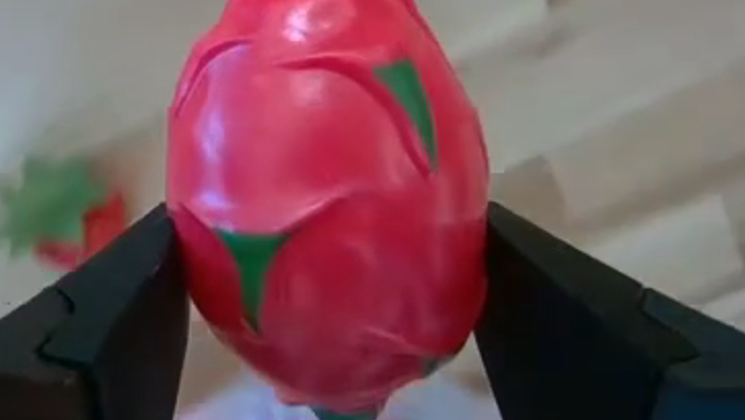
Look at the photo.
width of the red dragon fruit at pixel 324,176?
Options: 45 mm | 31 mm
45 mm
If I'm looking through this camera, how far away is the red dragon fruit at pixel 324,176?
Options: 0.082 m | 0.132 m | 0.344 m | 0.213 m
0.082 m
